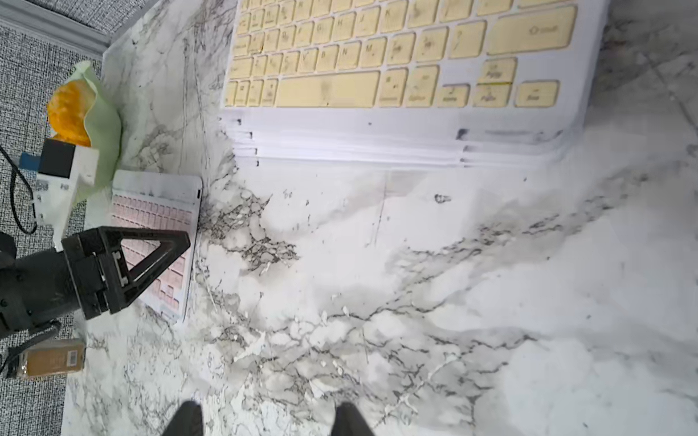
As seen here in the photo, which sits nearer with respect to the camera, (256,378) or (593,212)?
(593,212)

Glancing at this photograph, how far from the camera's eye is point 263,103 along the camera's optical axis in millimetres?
274

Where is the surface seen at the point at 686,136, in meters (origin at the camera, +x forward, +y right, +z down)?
(0.174, 0.123, -0.029)

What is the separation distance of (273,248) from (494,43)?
0.201 m

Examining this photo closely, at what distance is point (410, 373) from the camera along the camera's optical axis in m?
0.231

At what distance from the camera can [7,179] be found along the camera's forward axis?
22.80 inches

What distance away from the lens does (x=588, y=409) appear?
0.603 feet

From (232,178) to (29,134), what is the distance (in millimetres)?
557

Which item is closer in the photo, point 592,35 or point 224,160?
point 592,35

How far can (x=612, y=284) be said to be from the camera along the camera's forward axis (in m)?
0.183

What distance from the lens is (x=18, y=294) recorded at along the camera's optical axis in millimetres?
245

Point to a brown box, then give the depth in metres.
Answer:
[49,360], 0.508 metres

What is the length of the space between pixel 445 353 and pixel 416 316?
23 mm

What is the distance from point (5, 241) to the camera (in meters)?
0.242

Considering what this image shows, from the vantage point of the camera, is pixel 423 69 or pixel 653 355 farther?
pixel 423 69

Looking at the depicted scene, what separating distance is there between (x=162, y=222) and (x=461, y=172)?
348 millimetres

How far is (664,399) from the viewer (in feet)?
0.563

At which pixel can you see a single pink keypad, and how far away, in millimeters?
(161, 216), 428 millimeters

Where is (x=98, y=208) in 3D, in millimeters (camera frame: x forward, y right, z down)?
(580, -429, -14)
